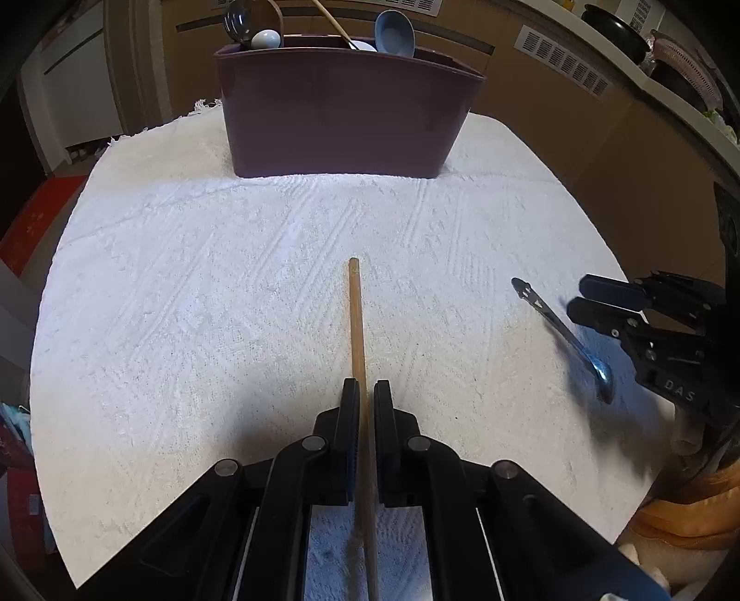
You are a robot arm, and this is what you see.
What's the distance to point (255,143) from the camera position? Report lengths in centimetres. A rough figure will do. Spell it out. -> seventeen centimetres
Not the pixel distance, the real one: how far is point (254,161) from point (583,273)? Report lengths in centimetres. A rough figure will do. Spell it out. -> thirty-one centimetres
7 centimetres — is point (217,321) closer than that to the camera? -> nope
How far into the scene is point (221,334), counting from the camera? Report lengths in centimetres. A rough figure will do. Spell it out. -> fourteen centimetres
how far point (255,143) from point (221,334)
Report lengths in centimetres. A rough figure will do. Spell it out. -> fourteen centimetres
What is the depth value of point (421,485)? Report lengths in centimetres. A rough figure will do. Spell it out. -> seven centimetres
